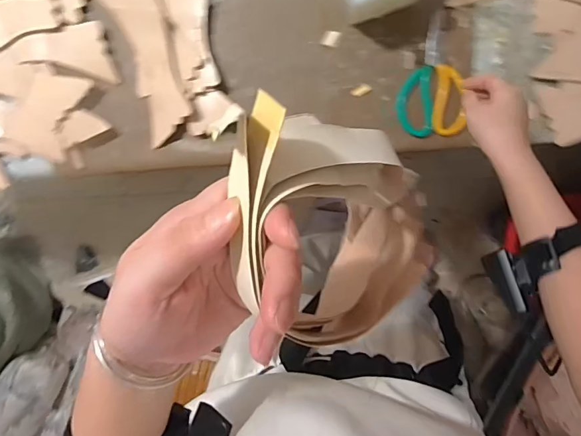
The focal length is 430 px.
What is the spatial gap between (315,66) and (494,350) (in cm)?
102.6

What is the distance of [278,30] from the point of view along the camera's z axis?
66.0 centimetres

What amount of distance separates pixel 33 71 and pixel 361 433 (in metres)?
0.72

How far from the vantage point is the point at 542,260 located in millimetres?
411

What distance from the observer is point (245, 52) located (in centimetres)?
66.8

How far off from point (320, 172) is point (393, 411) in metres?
0.24

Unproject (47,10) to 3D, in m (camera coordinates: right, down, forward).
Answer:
(-0.374, -0.319, 0.670)

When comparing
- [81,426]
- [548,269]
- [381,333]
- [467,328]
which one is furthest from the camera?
[467,328]

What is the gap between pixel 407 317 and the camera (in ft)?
1.81

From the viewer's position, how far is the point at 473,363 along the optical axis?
4.196 ft

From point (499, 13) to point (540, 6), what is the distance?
56mm

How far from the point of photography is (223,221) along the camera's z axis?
182 mm

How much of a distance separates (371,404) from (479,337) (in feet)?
3.56

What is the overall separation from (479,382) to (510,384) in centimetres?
23.8

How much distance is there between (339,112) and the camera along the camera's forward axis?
68.2 cm

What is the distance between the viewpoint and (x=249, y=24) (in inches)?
26.03

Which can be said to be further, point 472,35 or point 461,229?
point 461,229

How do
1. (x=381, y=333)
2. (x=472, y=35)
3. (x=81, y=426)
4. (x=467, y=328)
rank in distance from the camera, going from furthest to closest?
(x=467, y=328), (x=472, y=35), (x=381, y=333), (x=81, y=426)

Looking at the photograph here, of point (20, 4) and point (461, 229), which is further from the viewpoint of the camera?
point (461, 229)

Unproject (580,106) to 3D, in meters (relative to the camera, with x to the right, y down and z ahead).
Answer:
(0.427, -0.164, 0.626)

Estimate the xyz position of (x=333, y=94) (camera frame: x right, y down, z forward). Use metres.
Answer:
(0.067, -0.194, 0.675)

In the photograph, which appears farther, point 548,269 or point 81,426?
point 548,269

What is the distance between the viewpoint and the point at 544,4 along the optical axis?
61.8cm
